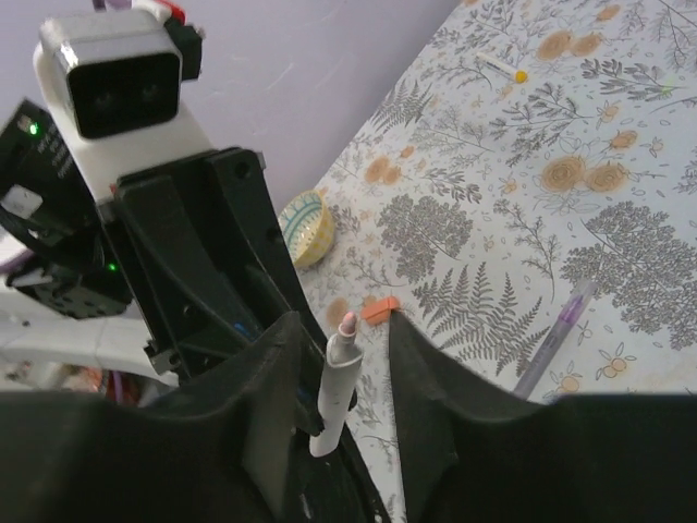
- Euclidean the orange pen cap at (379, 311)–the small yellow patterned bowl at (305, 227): 23.3 centimetres.
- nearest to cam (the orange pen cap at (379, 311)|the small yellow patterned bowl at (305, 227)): The orange pen cap.
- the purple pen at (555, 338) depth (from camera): 34.3 centimetres.
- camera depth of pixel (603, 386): 30.6 centimetres.
